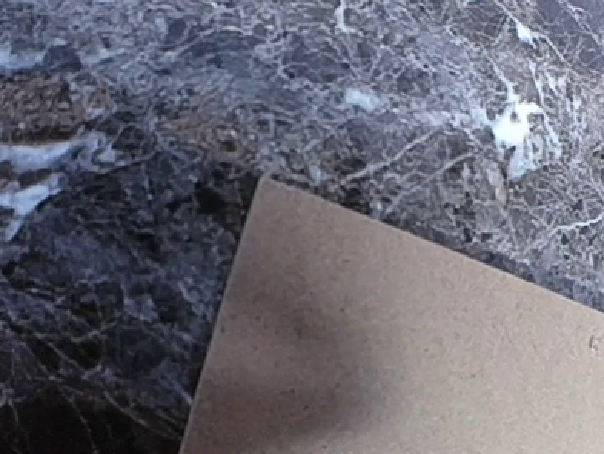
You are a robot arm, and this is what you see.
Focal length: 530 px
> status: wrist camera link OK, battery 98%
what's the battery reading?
98%
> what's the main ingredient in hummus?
Chickpeas
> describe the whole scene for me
A flat, plain tan-brown panel with a slightly rounded corner comes in from the bottom right. It lies on a dark grey, marble-patterned surface with white veins and some brownish patches. A soft shadow falls across part of the panel.
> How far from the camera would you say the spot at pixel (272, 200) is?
Approx. 4.4 in.
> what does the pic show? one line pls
A close view of the corner of a flat brown board on a dark, veined, marble-look surface.
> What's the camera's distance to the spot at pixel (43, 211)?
Approx. 3.6 in.
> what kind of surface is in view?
Dark marble-look surface with pale veins
